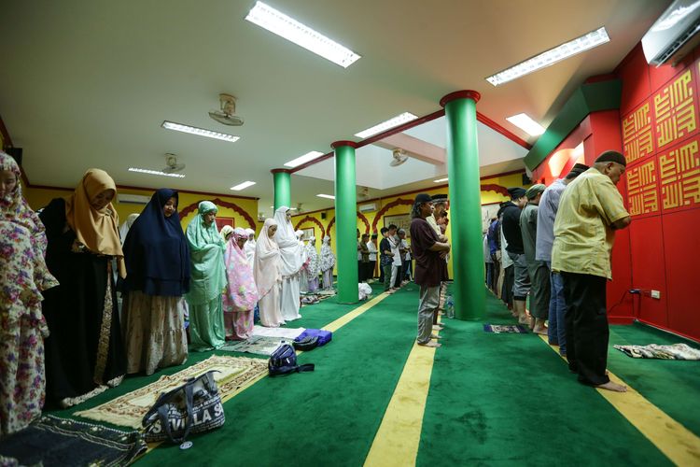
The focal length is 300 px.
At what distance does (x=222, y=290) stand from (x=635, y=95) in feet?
17.5

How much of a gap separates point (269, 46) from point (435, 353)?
3.77 m

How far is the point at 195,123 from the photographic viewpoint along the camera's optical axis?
5.39 meters

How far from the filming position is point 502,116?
532cm

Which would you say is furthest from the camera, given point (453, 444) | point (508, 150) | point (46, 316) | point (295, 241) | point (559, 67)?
point (508, 150)

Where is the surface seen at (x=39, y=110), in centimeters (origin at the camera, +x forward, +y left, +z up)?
(459, 476, 188)

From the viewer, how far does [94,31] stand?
303cm

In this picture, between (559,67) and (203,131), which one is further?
(203,131)

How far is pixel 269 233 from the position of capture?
457 cm

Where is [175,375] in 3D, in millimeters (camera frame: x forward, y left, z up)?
(2562, 1491, -1211)

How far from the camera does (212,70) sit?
3.81 meters

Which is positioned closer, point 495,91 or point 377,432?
point 377,432

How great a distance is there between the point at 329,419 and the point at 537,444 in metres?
1.11

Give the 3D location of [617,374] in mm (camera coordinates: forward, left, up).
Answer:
(2320, -2074, -1090)

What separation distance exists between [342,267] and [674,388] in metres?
4.77

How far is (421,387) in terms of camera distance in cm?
221

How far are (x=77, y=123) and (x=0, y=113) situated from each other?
874mm

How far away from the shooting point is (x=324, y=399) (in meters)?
2.06

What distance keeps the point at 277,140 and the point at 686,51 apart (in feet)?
19.1

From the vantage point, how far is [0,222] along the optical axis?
5.40 ft

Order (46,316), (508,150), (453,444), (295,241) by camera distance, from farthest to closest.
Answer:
1. (508,150)
2. (295,241)
3. (46,316)
4. (453,444)

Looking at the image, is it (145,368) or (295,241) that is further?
(295,241)

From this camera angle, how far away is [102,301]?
2.37 metres
